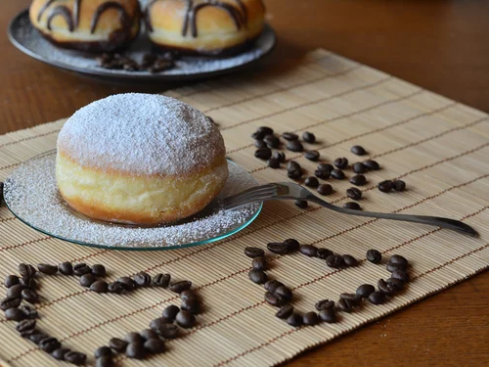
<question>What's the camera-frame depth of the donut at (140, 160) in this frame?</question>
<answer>63.8 cm</answer>
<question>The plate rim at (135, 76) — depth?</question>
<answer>83.7 cm</answer>
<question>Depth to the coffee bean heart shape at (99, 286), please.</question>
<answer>61.3 cm</answer>
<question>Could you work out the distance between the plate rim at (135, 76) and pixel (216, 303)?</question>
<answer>26.9 cm</answer>
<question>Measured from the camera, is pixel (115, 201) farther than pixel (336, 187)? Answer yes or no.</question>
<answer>no</answer>
